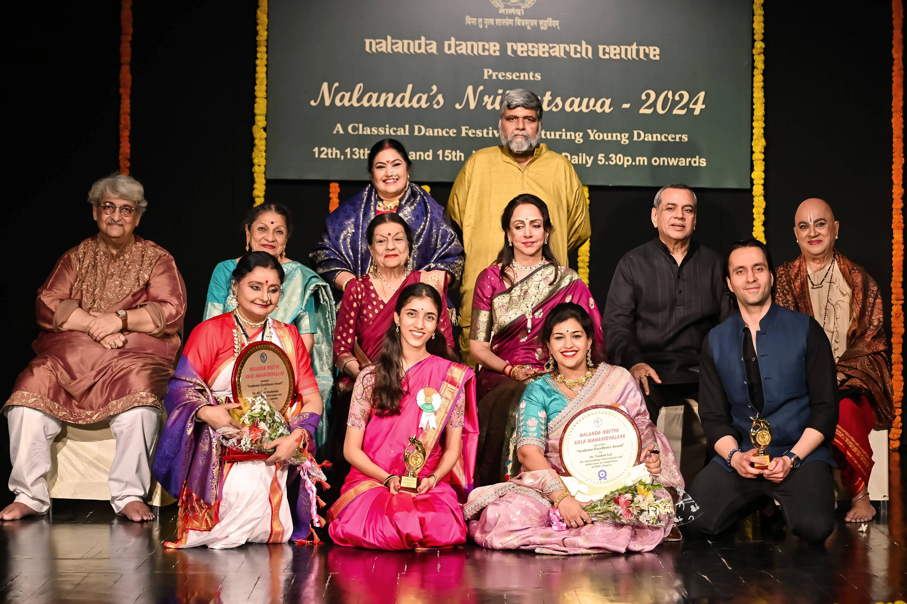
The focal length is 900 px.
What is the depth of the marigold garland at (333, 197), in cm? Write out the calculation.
Opposite edges: (332, 182), (331, 212)
Real span ≈ 19.2 cm
Span in pixels = √((332 - 331)² + (212 - 182)²) = 30 px
Distance from the camera = focal length · real span / span in pixels = 900 · 19.2 / 30 = 576.0 cm
